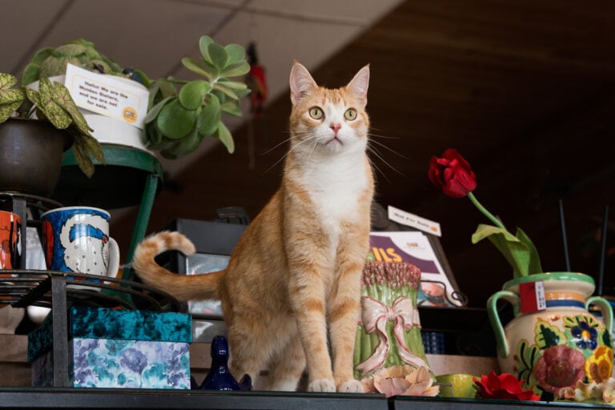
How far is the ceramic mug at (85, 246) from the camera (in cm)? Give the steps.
Endpoints: (42, 246), (118, 246)
True size ~ 9.5 cm
Size in the image = 118 - 42 = 76 px
Focal length ~ 870 px
Distance from the camera = focal length * true size / size in the image = 870 * 9.5 / 76 = 108.8 cm
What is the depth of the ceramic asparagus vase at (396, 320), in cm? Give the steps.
Endpoints: (374, 260), (385, 368)
True size ~ 15.3 cm
Size in the image = sqrt((385 - 374)**2 + (368 - 260)**2) = 109 px
Distance from the camera = focal length * true size / size in the image = 870 * 15.3 / 109 = 122.1 cm
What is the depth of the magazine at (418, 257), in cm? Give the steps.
Endpoints: (380, 231), (461, 307)
True size ~ 19.8 cm
Size in the image = sqrt((461 - 380)**2 + (307 - 231)**2) = 111 px
Distance from the camera = focal length * true size / size in the image = 870 * 19.8 / 111 = 155.2 cm
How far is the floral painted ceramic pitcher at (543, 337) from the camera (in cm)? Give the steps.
Endpoints: (555, 272), (555, 400)
True size ~ 19.1 cm
Size in the image = 400 - 272 = 128 px
Distance from the camera = focal length * true size / size in the image = 870 * 19.1 / 128 = 129.8 cm
